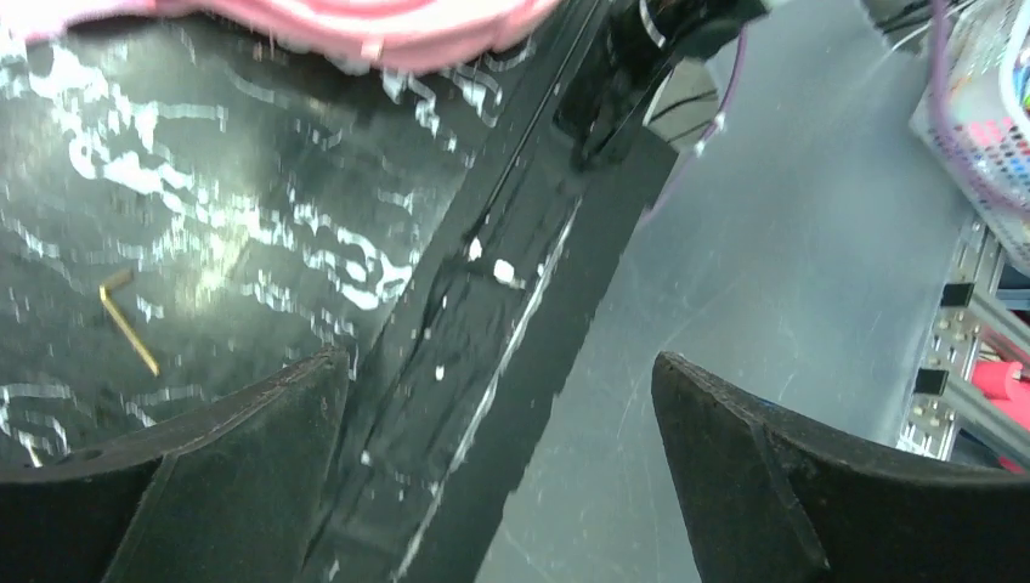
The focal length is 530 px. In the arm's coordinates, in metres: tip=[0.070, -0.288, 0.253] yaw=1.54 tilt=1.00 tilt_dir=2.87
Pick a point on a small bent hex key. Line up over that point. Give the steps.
Small bent hex key: pixel (124, 324)
Where the gripper would land: (379, 346)
Offset right in the picture ≈ -0.154 m
Offset up in the picture ≈ 0.012 m
Picture right, in the arm's axes = (cos(yaw), sin(yaw)) = (cos(1.54), sin(1.54)) = (0.031, 1.000)
Picture up, in the arm's axes = (-sin(yaw), cos(yaw)) = (-1.000, 0.031)
Move = offset right · picture right + offset up · picture up = -0.154 · (0.031, 1.000) + 0.012 · (-1.000, 0.031) = (-0.017, -0.154) m
New position = tip + move = (0.070, -0.288) + (-0.017, -0.154) = (0.053, -0.442) m
Length of the move = √((-0.017)² + (-0.154)²) = 0.155 m
Lined up to begin with (within 0.02 m)? 0.155 ≥ 0.02, so no
